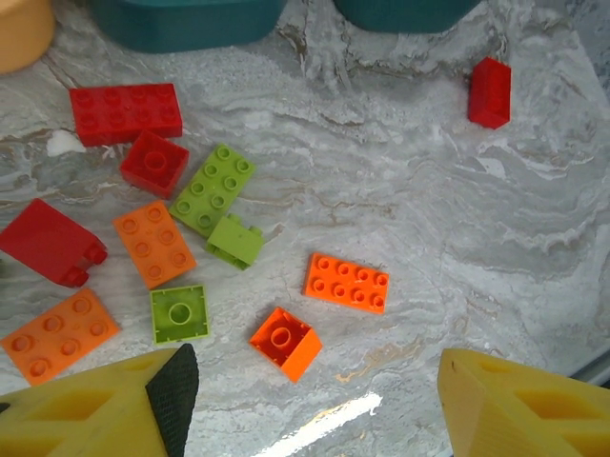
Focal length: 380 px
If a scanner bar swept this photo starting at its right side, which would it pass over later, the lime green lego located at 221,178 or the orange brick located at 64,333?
The orange brick

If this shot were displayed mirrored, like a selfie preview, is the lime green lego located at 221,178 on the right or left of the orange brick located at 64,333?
Left

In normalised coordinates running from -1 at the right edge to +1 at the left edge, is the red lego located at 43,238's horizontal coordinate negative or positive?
Positive

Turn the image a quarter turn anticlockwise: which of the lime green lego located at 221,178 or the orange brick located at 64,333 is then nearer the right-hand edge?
The orange brick

